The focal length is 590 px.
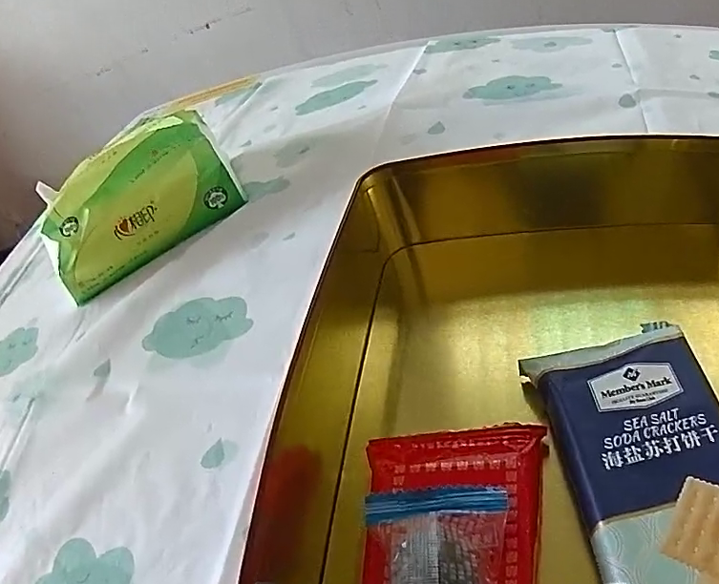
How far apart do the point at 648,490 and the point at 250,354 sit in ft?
0.610

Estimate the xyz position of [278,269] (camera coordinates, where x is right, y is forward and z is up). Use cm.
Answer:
(-4.3, 31.6, 1.3)

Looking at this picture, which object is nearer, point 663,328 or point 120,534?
point 663,328

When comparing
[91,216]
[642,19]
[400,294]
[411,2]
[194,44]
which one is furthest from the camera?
[194,44]

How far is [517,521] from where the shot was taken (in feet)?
0.504

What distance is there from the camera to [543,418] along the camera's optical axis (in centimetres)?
19.5

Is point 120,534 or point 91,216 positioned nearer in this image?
point 120,534

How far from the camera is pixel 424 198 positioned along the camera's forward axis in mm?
264

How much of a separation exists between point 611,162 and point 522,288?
0.224ft

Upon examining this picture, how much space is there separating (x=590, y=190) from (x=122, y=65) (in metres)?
1.459

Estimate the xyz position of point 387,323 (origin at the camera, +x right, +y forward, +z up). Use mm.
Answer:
(12, 252, -13)

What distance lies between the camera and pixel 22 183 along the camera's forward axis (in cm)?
175.9

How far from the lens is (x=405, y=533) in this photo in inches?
5.69

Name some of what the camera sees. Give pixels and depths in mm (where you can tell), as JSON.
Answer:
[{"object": "small clear blue-striped packet", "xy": [439, 579]}, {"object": "green tissue pack", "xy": [143, 207], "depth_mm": 357}, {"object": "blue cracker pack", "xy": [673, 484], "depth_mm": 144}]

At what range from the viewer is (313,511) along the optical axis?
176 mm

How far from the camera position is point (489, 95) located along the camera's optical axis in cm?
40.1

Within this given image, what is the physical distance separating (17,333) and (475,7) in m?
1.022

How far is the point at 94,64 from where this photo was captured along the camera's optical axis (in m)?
1.394
